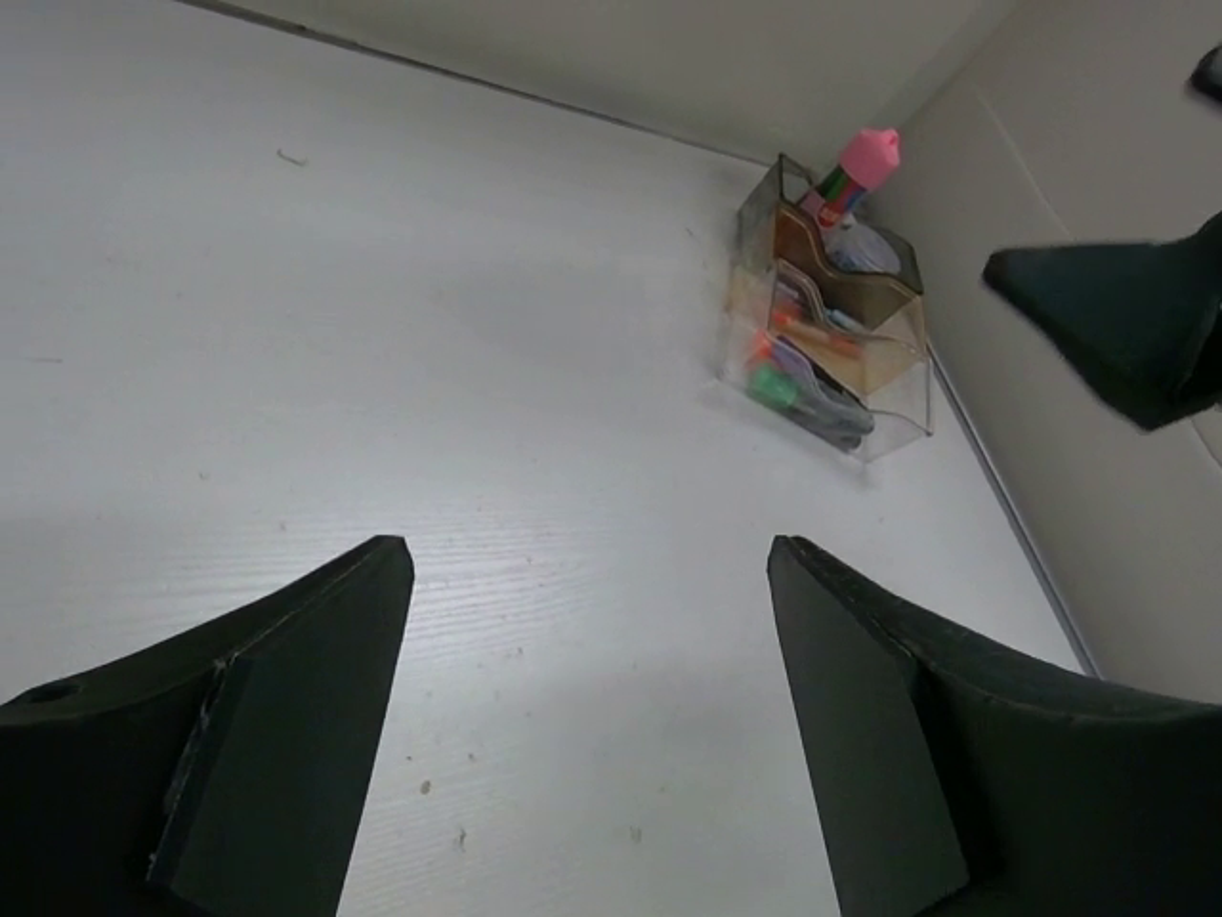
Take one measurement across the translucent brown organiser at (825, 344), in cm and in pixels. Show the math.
Real span: about 18.7 cm
Edges: (734, 254), (930, 380)
Span in pixels = sqrt((930 - 734)^2 + (380 - 254)^2) = 233 px
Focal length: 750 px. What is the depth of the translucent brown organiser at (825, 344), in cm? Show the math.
Depth = focal length * real span / span in pixels = 750 * 18.7 / 233 = 60.2 cm
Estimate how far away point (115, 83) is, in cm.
41.3
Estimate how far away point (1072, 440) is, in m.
0.698
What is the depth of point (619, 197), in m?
0.605
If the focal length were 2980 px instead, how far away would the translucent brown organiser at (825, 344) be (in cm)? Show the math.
Depth = focal length * real span / span in pixels = 2980 * 18.7 / 233 = 239.2 cm
